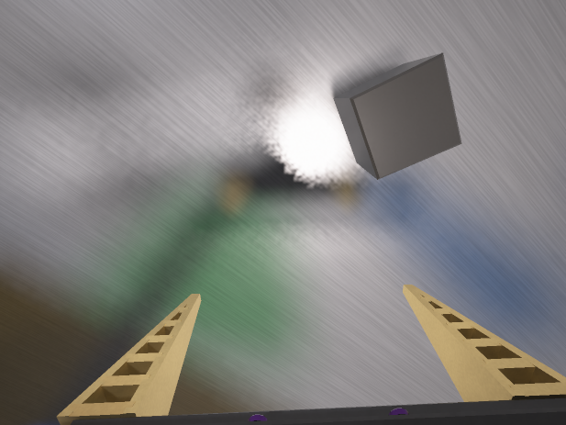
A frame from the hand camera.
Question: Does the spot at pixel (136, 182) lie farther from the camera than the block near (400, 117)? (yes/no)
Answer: Yes.

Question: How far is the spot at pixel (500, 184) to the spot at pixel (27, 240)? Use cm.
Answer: 30.5 centimeters.

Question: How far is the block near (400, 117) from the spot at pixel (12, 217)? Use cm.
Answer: 23.4 centimeters.

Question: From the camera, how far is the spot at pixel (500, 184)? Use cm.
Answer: 16.8 centimeters.

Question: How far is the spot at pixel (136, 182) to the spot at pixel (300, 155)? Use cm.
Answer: 10.1 centimeters.

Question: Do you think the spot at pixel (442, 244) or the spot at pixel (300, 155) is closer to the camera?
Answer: The spot at pixel (300, 155).

